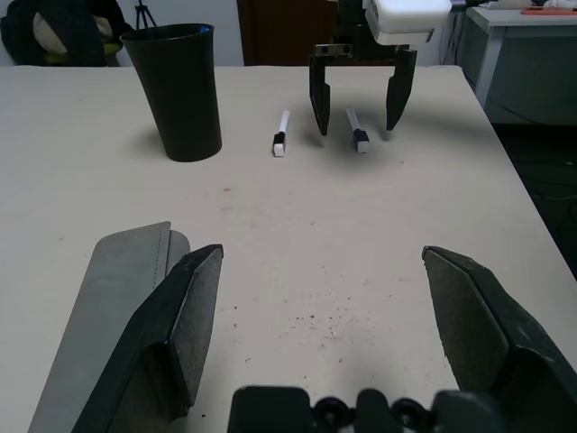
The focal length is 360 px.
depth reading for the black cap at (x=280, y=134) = 370 millimetres
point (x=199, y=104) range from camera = 325 millimetres
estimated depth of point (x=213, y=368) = 176 millimetres
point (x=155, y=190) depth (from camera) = 315 millimetres
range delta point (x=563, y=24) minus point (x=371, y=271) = 862 millimetres
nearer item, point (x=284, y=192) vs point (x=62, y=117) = point (x=284, y=192)
